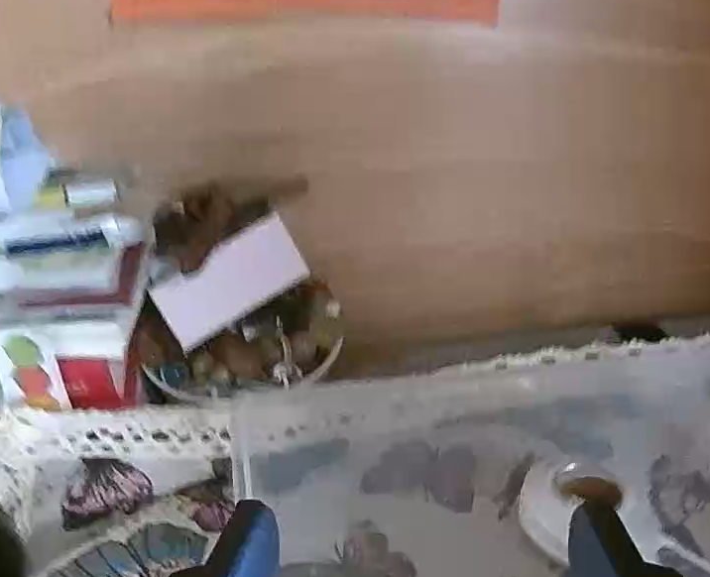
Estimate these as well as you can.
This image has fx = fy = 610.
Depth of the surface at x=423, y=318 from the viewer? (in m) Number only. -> 0.393
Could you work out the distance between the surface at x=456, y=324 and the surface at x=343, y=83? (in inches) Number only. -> 6.9
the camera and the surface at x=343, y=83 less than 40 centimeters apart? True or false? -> True.
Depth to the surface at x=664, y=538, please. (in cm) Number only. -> 23.7
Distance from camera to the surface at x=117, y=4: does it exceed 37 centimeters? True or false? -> False.
